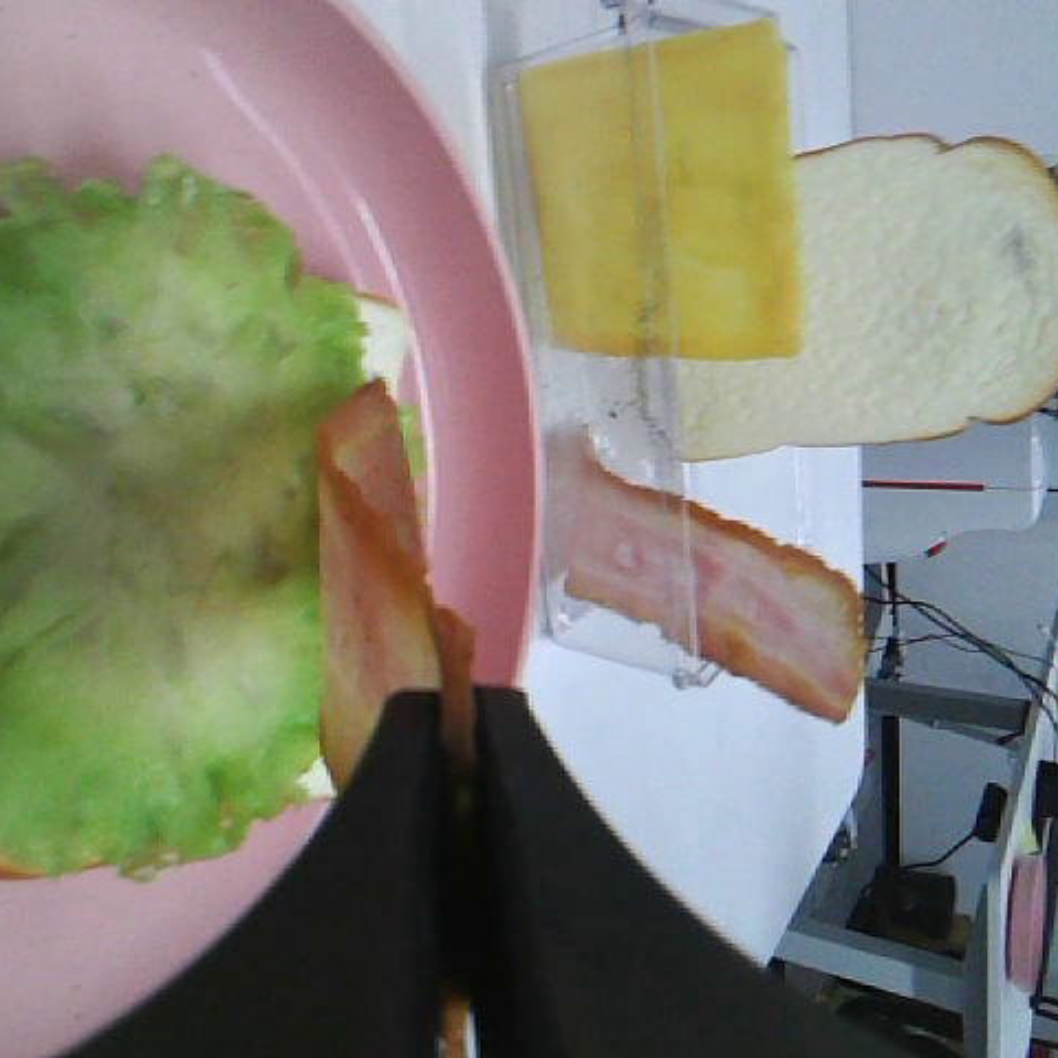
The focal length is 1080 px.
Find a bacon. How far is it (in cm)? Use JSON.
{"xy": [776, 616], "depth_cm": 28.6}
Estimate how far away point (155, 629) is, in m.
0.174
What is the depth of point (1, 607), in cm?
15.1
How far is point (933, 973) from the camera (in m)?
1.848
